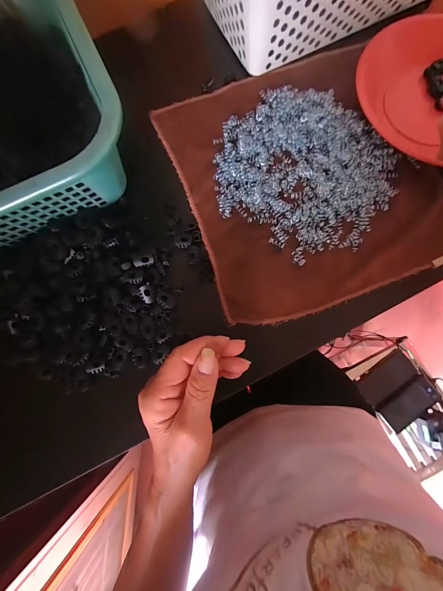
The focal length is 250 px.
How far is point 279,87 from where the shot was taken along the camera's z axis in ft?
0.995

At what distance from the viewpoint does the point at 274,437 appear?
315 millimetres

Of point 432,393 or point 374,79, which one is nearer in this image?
point 374,79

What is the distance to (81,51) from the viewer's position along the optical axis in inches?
8.15

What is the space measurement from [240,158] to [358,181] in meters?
0.133

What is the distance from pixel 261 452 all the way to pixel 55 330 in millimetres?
279

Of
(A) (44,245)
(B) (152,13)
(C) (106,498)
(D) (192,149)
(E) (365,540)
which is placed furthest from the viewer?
(C) (106,498)

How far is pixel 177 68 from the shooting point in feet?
1.282

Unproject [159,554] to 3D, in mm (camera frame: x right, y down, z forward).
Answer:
(-56, 234, 223)

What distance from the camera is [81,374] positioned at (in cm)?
25.7

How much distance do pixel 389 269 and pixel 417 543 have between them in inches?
8.81

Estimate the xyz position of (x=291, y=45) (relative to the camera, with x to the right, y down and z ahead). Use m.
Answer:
(0.081, -0.291, 0.287)

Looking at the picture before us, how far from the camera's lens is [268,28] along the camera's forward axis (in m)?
0.259

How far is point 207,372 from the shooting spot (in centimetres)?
19.6

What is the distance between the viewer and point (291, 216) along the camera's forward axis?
27.6 centimetres

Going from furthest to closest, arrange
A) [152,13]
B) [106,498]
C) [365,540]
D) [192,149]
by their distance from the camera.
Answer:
[106,498]
[152,13]
[192,149]
[365,540]

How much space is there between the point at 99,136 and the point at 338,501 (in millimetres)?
390

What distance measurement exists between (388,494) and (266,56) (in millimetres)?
490

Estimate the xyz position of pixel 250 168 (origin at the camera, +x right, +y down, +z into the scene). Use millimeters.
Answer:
(33, -145, 281)

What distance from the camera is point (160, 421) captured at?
0.190m

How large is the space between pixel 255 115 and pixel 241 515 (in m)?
0.458

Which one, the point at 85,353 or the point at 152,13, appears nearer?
the point at 85,353

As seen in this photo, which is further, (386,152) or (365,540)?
(386,152)
